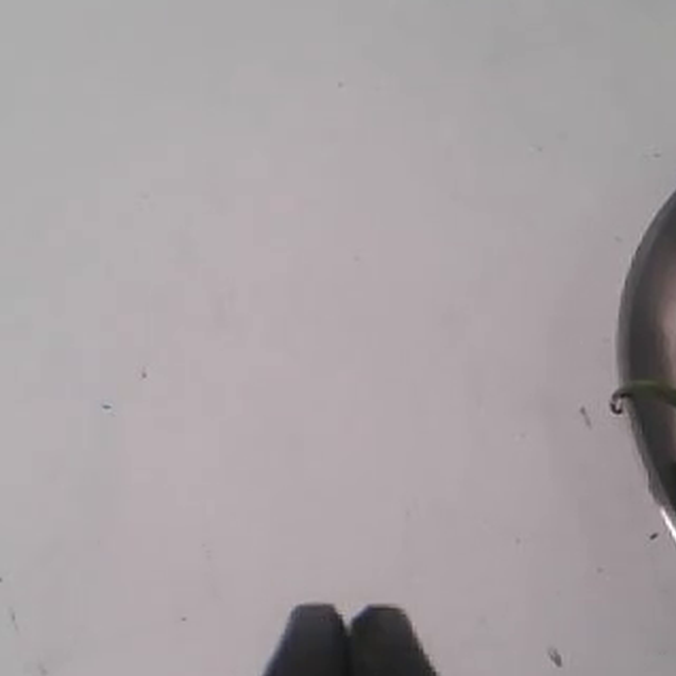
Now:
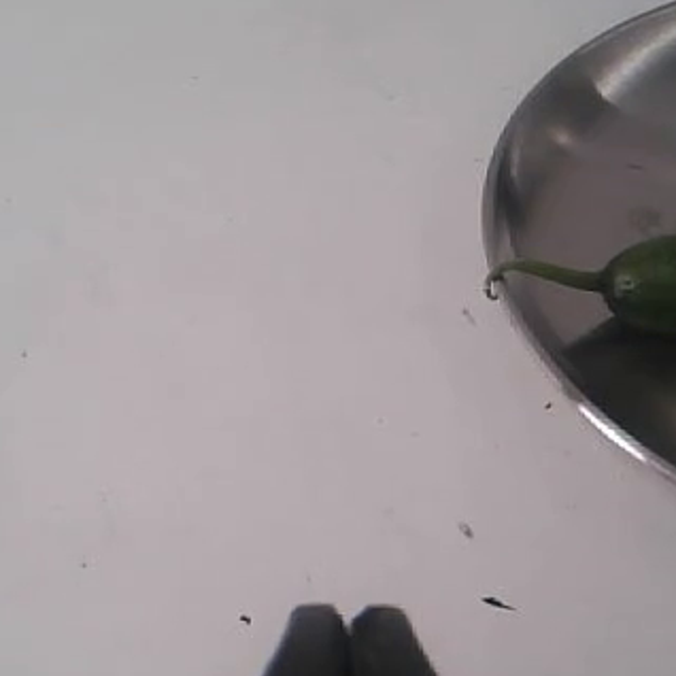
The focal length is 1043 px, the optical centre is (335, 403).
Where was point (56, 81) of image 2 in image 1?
[198, 66]
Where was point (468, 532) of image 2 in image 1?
[557, 659]
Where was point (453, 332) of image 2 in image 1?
[569, 435]
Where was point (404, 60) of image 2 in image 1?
[555, 107]
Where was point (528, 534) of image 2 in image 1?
[616, 674]
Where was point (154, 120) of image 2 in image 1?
[293, 130]
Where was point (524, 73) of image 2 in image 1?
out of view
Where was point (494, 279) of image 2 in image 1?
[622, 395]
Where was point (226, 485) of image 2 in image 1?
[327, 562]
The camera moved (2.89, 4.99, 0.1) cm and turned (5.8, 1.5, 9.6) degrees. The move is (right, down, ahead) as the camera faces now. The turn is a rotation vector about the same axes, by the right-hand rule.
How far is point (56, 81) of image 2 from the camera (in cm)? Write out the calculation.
Same point in image 1: (198, 66)
Lens distortion: small
With the camera's turn undone = (198, 66) rotated by (-5.8, -1.5, -9.6) degrees = (130, 207)
Disparity in y = 207 - 81 = 126 px
Pixels from centre = 207 - 403 = -196 px
Depth = (focal length * move down - pixels from centre * move ahead) / disparity = (1043 * 4.99 - (-196) * 0.1) / 126 = (5204.57 - (-19.6)) / 126 = 5224.17 / 126 = 41.5 cm
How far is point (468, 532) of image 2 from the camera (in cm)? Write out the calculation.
Same point in image 1: (557, 659)
Lens distortion: small
With the camera's turn undone = (557, 659) rotated by (-5.8, -1.5, -9.6) degrees = (584, 732)
Disparity in y = 732 - 532 = 200 px
Pixels from centre = 732 - 403 = 329 px
Depth = (focal length * move down - pixels from centre * move ahead) / disparity = (1043 * 4.99 - 329 * 0.1) / 200 = (5204.57 - 32.9) / 200 = 5171.67 / 200 = 25.9 cm
